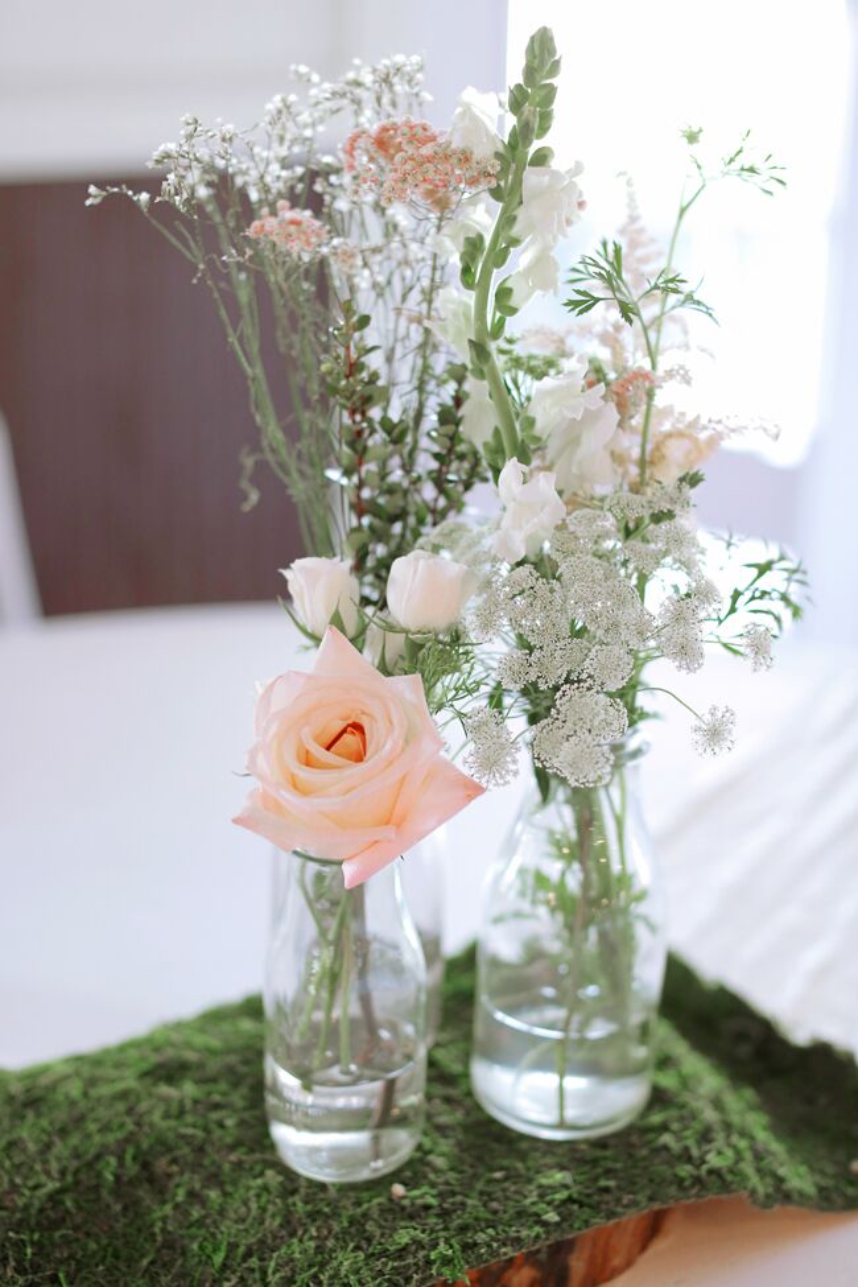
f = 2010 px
Q1. Does the tall glass bottle at (569, 962) fit in 16 cm of space side to side?
(A) Yes (B) No
A1. A

Q2. Does the pink rose bloom at (350, 763) fit in 20 cm of space side to side?
(A) Yes (B) No
A2. A

Q3. How long is it, the flower arrangement at (462, 574)?
(A) 41 cm (B) 24 cm (C) 8 cm (D) 14 cm
A3. A

Q4. So how long's the tall glass bottle at (569, 962)?
(A) 8 cm (B) 4 cm (C) 17 cm
A4. C

